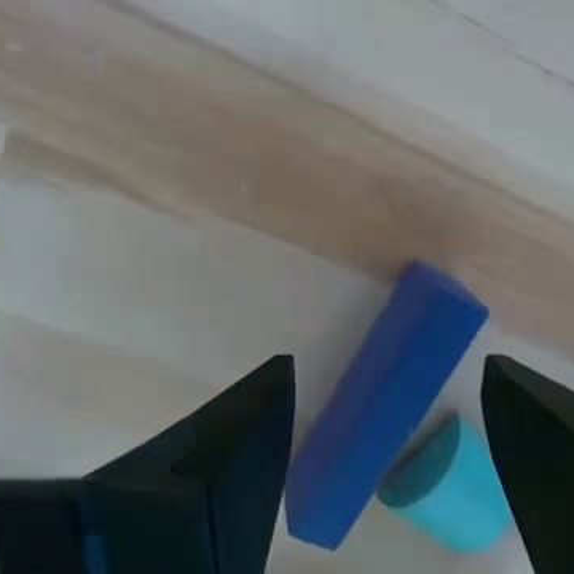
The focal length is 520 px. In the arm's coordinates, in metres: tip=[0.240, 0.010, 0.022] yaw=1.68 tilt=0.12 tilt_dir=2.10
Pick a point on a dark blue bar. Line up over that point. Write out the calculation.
Dark blue bar: at (383, 397)
Where the gripper would land: (368, 320)
Offset right in the image: about 0.001 m
Offset up in the image: about -0.014 m
Image right, in the arm's axes = (cos(yaw), sin(yaw)) = (cos(1.68), sin(1.68)) = (-0.109, 0.994)
Image up, in the arm's axes = (-sin(yaw), cos(yaw)) = (-0.994, -0.109)
Move = offset right * image right + offset up * image up = 0.001 * (-0.109, 0.994) + (-0.014) * (-0.994, -0.109) = (0.014, 0.003) m
Goal = tip + move = (0.240, 0.010) + (0.014, 0.003) = (0.254, 0.013) m
Distance to move = sqrt(0.014^2 + 0.003^2) = 0.014 m
Already lined up (within 0.02 m)? 0.014 < 0.02, so yes
